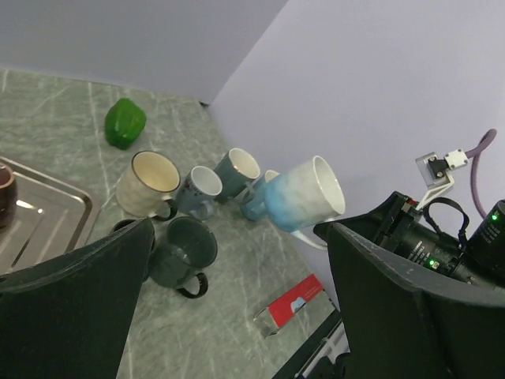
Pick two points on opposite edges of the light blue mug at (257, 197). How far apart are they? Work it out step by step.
Physical span ~ 11.9 cm
Edges: (250, 219), (266, 171)
Span in the image = sqrt((266 - 250)**2 + (219 - 171)**2) = 51 px
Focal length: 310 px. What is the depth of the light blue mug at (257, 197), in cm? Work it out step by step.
Depth = focal length * physical span / span in the image = 310 * 11.9 / 51 = 72.3 cm
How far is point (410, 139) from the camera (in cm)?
65.6
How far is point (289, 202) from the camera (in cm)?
42.1
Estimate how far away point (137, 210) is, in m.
0.531
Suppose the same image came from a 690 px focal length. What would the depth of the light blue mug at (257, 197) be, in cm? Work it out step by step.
Depth = focal length * physical span / span in the image = 690 * 11.9 / 51 = 161.0 cm
